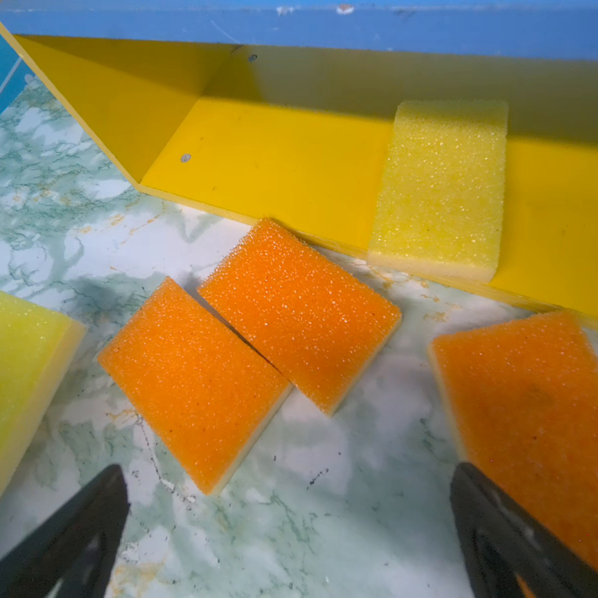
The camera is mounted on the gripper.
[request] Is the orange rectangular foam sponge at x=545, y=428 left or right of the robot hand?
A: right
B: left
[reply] A
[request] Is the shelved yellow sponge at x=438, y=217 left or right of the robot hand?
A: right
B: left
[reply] A
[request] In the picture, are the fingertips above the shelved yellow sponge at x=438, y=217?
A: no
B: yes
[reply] A
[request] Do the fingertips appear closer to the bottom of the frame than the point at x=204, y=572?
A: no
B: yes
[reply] A
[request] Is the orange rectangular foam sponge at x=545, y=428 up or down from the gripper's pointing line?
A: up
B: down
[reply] B
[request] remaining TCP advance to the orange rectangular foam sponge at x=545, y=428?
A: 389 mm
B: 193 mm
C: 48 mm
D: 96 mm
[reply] C
